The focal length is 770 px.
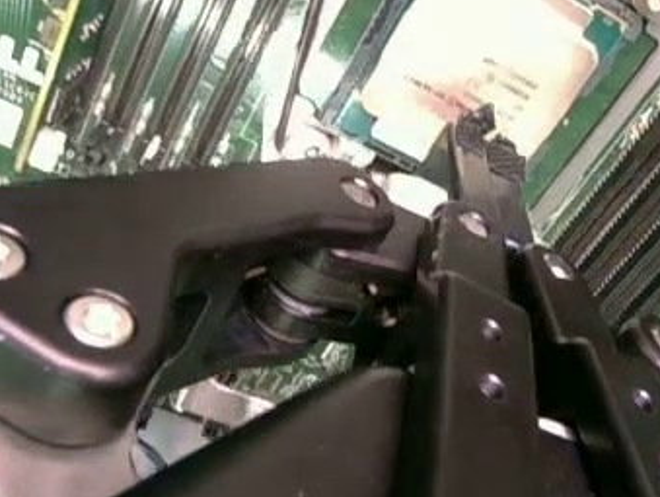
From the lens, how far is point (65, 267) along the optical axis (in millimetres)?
78

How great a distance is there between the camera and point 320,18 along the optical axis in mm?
168

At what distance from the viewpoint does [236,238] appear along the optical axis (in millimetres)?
97

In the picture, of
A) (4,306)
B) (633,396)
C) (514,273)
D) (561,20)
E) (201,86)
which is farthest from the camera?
(201,86)

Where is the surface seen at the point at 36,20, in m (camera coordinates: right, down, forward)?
(-0.065, -0.051, 0.177)

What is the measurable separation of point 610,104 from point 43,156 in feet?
0.421

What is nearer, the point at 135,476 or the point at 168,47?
the point at 135,476

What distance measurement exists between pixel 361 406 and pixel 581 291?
2.21 inches

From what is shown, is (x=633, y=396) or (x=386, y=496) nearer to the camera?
(x=386, y=496)

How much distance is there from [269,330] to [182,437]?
16.9 cm

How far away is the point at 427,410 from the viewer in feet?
0.258

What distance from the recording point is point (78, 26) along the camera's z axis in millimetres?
150

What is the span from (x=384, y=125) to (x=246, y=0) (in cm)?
4.1

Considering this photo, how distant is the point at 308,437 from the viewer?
0.252 ft

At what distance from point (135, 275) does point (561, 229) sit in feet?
0.453

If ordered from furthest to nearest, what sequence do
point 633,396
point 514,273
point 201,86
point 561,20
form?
point 201,86, point 561,20, point 514,273, point 633,396

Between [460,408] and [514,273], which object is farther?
[514,273]

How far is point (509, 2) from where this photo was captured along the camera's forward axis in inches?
6.15

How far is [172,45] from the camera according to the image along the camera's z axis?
0.572 ft

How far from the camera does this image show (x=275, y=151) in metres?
0.188

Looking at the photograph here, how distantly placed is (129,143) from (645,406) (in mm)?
132

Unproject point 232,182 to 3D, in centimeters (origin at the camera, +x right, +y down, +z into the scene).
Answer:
(-1.3, -0.9, 10.5)

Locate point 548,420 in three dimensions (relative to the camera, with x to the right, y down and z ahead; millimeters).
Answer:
(30, 24, 105)
